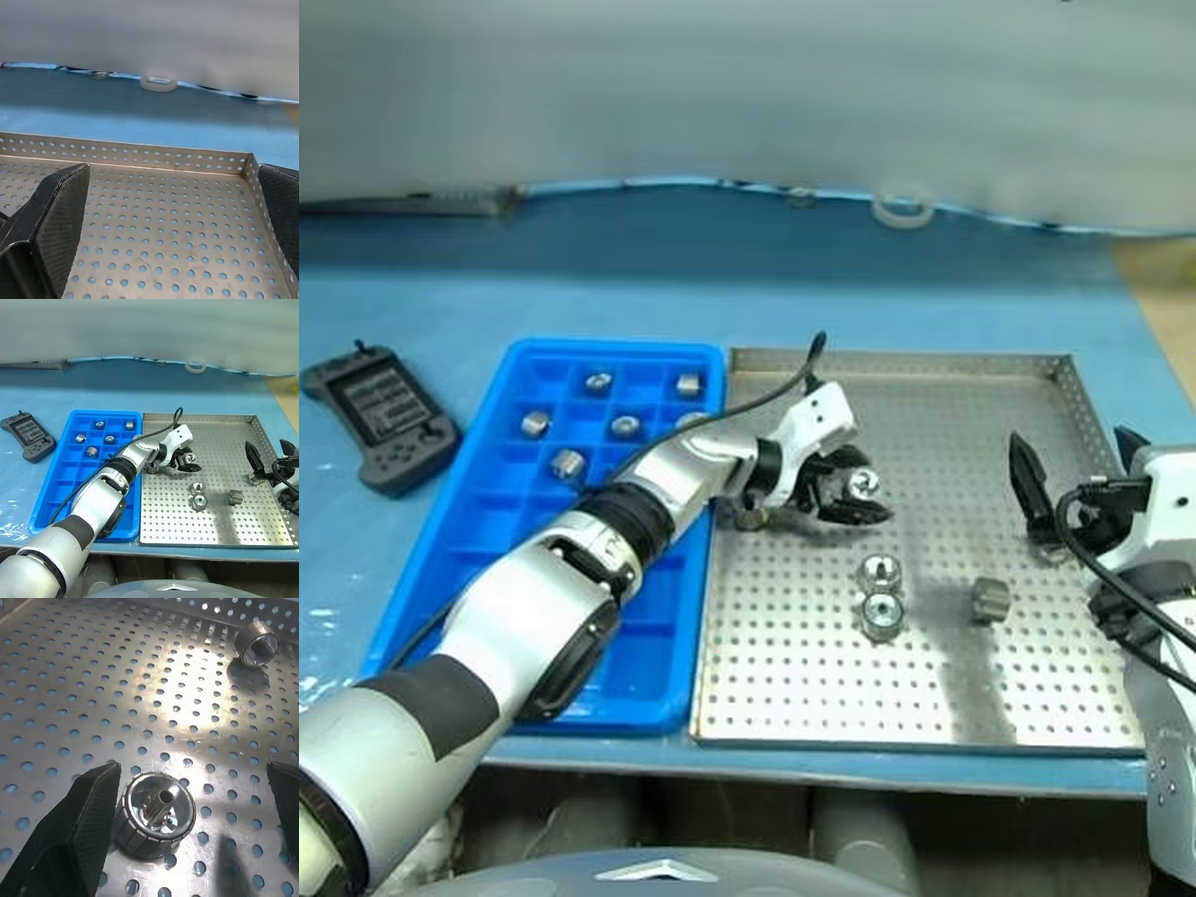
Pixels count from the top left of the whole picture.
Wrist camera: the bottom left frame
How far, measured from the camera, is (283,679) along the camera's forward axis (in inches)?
8.62

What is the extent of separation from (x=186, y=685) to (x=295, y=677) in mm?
116

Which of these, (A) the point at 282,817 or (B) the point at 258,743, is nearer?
(A) the point at 282,817

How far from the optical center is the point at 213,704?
18.8cm

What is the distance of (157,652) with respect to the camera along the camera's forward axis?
0.221 meters

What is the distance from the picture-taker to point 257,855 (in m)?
0.120

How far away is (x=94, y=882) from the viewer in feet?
0.240

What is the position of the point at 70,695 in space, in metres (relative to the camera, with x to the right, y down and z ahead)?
(-0.056, -0.037, 0.177)

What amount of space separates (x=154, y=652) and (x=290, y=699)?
0.415 ft

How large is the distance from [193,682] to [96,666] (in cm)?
8.0

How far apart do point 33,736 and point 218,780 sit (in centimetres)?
11.6

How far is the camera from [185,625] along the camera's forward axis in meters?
0.257

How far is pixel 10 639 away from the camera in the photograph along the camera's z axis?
0.680ft

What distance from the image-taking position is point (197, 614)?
0.273 meters

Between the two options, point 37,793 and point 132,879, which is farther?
point 37,793

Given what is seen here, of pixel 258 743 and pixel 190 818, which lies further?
pixel 258 743

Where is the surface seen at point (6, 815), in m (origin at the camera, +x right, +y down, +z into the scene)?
(-0.070, 0.033, 0.122)
